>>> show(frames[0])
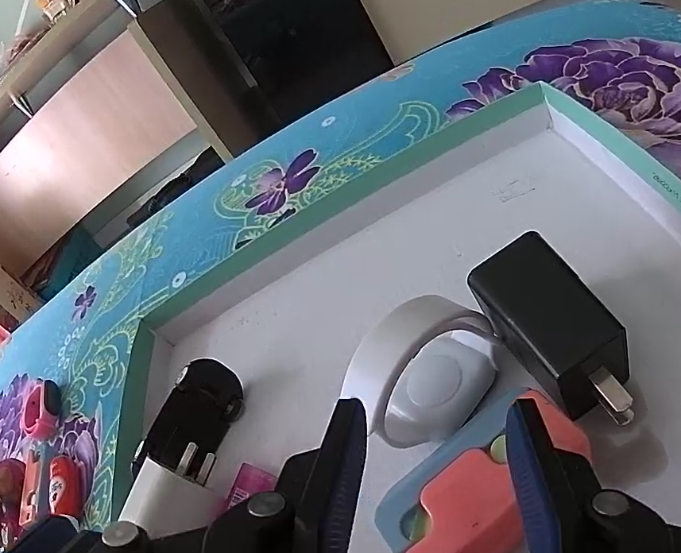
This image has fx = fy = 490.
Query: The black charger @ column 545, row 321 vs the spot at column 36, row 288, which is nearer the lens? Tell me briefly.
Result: The black charger @ column 545, row 321, by the look of it.
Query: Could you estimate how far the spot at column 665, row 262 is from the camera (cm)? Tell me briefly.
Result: Its depth is about 16.2 centimetres.
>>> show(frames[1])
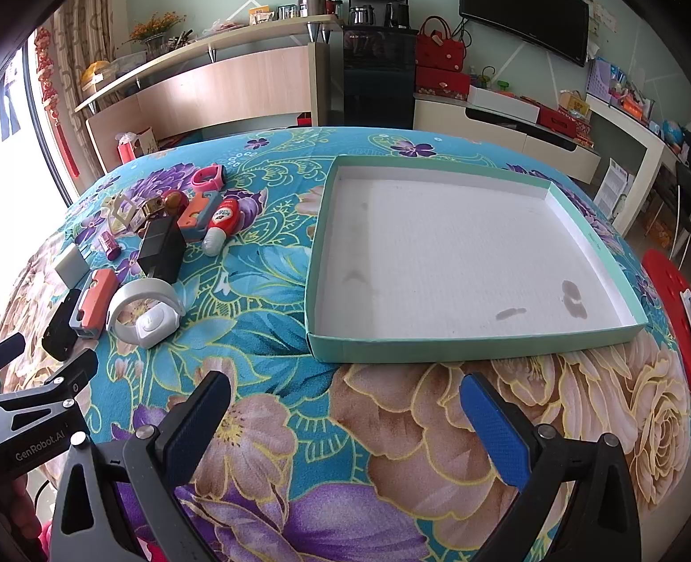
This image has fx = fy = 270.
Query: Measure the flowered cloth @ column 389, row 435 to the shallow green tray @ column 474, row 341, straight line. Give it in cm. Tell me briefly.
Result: Around 6.8 centimetres.
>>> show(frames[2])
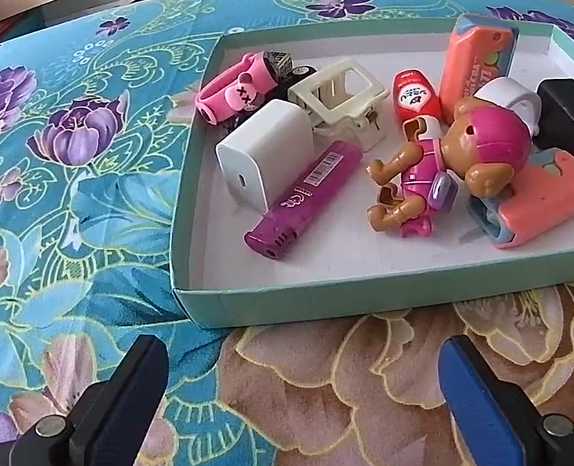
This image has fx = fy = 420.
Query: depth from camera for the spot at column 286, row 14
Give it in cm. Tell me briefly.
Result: 36.9 centimetres from the camera.
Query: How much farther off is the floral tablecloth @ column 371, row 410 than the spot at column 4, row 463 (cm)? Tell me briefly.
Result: Estimated 8.7 centimetres.
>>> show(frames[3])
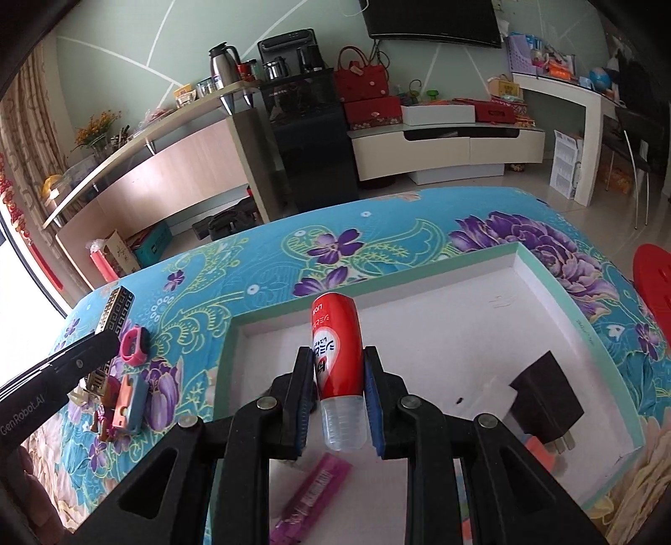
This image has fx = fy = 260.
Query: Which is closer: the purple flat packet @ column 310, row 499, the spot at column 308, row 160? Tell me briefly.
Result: The purple flat packet @ column 310, row 499.
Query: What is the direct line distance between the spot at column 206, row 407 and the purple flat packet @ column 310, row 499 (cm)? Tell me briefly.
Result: That's roughly 12.7 centimetres.
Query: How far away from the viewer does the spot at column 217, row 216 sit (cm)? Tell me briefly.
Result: 97.8 centimetres or so.
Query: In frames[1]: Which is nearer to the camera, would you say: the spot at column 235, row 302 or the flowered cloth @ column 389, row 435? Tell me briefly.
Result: The flowered cloth @ column 389, row 435 is nearer the lens.
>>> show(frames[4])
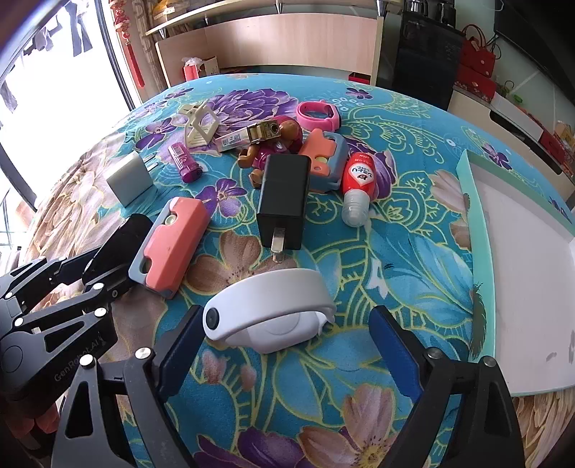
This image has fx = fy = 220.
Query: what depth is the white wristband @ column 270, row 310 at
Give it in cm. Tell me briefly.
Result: About 7.8 centimetres from the camera.
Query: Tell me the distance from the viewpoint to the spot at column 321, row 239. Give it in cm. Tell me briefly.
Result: About 14.8 centimetres from the camera.
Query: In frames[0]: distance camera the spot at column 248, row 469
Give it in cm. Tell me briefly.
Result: About 19.9 centimetres.
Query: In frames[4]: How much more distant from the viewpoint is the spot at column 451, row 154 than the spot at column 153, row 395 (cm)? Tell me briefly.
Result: It's 15.3 centimetres deeper.
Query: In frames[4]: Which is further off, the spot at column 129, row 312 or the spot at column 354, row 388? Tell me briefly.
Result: That's the spot at column 129, row 312.
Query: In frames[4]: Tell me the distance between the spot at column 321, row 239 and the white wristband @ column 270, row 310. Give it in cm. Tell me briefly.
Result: I'd say 8.1 centimetres.
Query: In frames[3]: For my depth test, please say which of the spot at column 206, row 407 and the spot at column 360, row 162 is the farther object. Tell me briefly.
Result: The spot at column 360, row 162, it's more distant.
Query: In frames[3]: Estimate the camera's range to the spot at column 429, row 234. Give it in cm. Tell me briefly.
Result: Maybe 28.2 centimetres.
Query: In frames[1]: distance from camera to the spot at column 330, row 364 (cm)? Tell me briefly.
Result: 15.7 centimetres.
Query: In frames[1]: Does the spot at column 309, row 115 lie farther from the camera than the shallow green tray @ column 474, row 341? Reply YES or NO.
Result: YES
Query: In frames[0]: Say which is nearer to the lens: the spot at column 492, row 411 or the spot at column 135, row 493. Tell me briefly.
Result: Looks like the spot at column 492, row 411.
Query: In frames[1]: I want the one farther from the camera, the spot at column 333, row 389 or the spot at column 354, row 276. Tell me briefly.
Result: I think the spot at column 354, row 276.
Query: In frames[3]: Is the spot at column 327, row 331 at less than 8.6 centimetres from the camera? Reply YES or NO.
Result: NO
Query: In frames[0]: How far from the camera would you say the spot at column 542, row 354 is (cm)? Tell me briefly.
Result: About 13.1 centimetres from the camera.
